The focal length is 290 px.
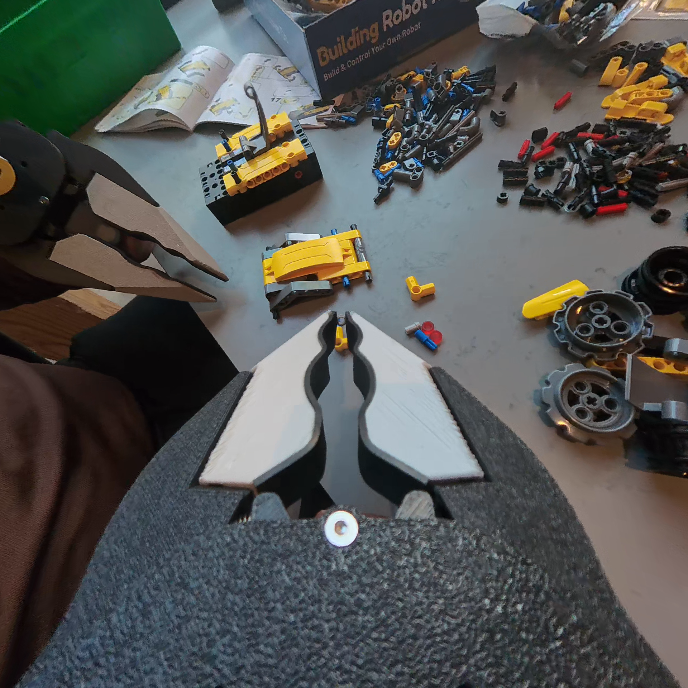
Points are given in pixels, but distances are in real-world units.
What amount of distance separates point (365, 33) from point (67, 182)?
288 millimetres

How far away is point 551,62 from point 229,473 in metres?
0.40

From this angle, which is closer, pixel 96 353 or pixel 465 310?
pixel 465 310

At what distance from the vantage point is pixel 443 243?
0.21 metres

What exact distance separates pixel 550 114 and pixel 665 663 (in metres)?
0.33

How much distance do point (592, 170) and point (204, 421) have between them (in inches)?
10.71

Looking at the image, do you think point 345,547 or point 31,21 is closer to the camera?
point 345,547

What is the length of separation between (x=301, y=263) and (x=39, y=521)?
0.841 ft

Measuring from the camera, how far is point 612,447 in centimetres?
14.1

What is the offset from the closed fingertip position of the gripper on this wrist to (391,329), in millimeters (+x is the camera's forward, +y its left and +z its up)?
(41, -32, -4)

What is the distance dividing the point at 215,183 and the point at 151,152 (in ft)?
0.59

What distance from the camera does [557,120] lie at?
0.23 m

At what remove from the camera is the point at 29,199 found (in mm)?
182

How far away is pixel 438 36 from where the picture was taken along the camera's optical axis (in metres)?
0.30

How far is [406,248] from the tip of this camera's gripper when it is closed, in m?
0.10

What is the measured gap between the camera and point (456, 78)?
268mm

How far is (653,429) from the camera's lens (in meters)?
0.13

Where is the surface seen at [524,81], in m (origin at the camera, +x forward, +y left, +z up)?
(0.253, -0.158, 0.230)

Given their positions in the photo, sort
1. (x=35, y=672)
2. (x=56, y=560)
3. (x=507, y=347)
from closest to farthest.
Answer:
(x=35, y=672)
(x=507, y=347)
(x=56, y=560)

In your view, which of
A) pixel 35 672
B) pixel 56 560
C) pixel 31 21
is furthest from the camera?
pixel 31 21

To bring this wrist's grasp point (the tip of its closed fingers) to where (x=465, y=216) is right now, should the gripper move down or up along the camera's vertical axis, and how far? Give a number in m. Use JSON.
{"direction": "up", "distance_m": 0.080}

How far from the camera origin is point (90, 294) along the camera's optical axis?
948 mm

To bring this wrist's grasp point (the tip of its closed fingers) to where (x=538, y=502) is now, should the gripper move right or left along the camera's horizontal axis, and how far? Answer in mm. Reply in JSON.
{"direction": "right", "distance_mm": 41}

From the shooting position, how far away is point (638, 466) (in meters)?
0.14

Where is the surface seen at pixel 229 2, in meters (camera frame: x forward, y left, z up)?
(0.467, 0.185, 0.553)

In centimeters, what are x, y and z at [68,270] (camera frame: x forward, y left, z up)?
(19.3, 18.4, 4.9)
